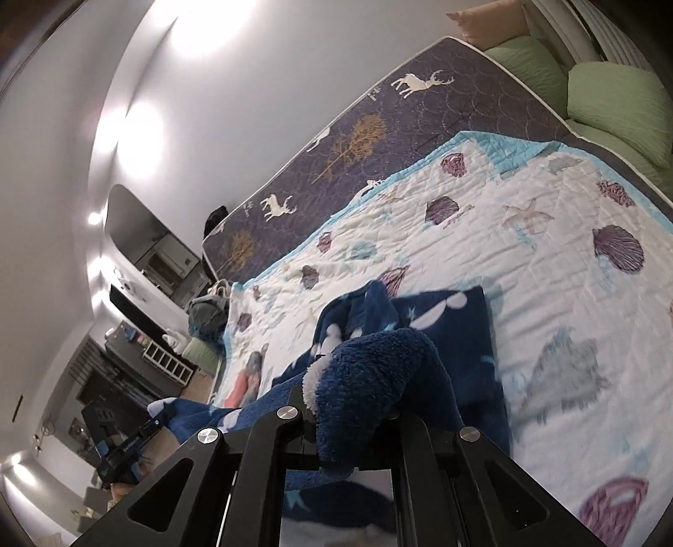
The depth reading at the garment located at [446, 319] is 31.2cm.
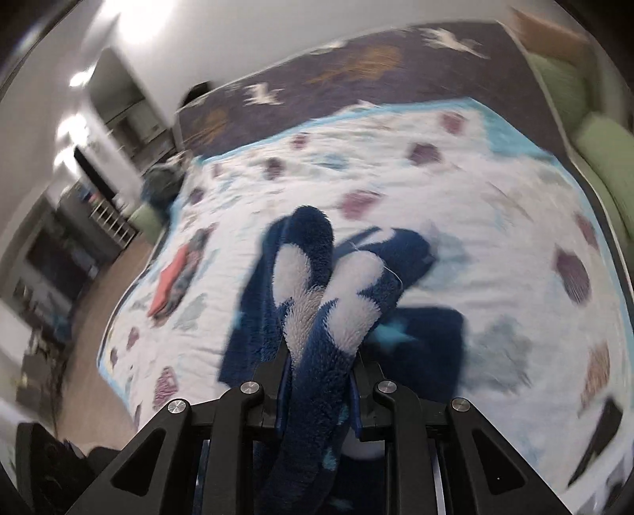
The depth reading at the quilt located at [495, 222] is 31.6cm.
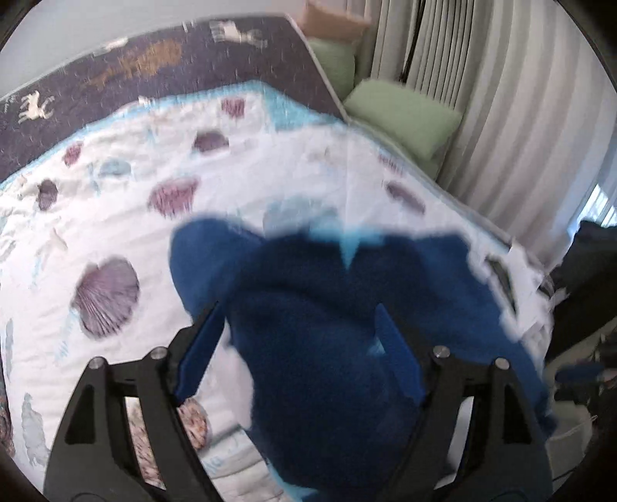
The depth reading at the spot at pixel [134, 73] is 54.9cm.
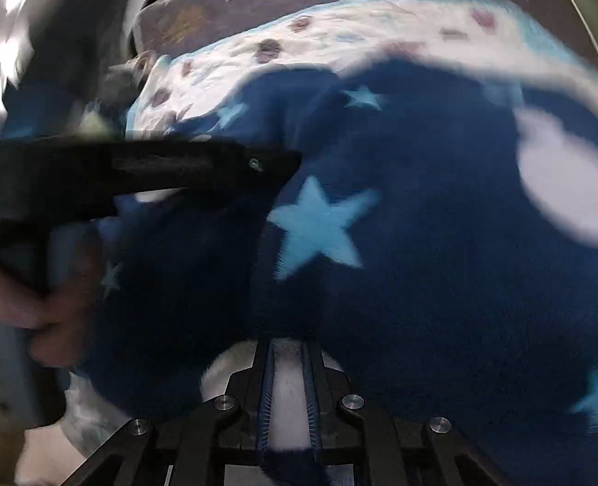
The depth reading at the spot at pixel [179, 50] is 99.8cm.
